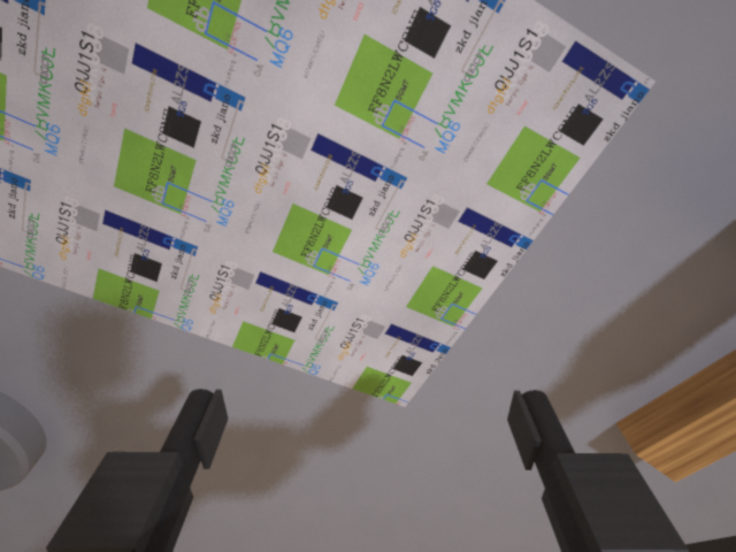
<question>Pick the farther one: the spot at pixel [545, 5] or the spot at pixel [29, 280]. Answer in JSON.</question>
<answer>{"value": "spot at pixel [29, 280]"}</answer>
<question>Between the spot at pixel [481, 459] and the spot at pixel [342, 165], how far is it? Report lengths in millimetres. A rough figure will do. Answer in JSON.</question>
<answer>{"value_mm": 227}</answer>
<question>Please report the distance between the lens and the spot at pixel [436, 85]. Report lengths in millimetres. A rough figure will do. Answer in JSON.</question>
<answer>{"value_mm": 166}</answer>
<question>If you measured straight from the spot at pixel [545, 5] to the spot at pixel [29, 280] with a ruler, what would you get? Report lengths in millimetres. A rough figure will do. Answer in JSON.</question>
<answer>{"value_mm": 269}</answer>
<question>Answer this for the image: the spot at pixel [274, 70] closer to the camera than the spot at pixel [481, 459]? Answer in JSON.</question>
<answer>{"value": true}</answer>
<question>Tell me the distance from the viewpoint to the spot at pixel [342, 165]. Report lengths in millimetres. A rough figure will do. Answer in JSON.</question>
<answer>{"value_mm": 182}</answer>
